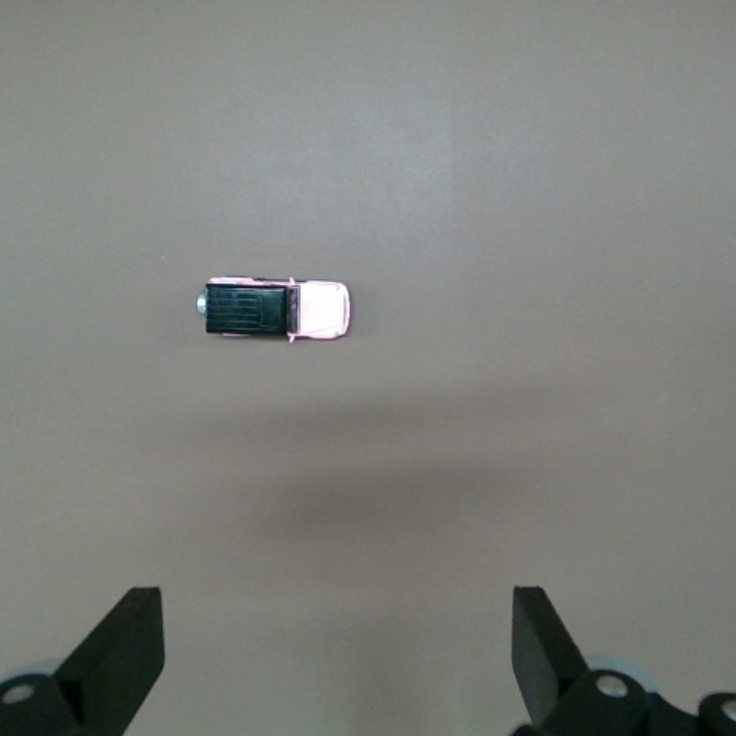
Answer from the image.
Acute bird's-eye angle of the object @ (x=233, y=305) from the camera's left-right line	3 deg
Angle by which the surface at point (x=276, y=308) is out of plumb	82 deg
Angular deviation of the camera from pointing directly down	9 deg
